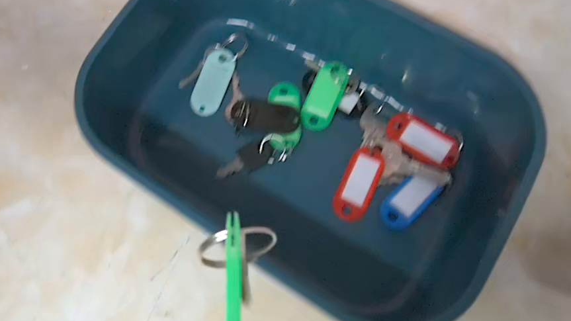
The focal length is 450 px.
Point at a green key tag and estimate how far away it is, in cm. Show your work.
Position in the image: (325, 92)
Opposite edges: (308, 129), (340, 63)
Size in the image = √((340 − 308)² + (129 − 63)²) = 73 px
Physical size ≈ 5.0 cm
Distance from the camera = focal length × physical size / size in the image = 450 × 5.0 / 73 = 30.8 cm
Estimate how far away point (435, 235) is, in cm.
28.0
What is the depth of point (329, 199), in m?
0.295
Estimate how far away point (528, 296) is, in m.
0.269
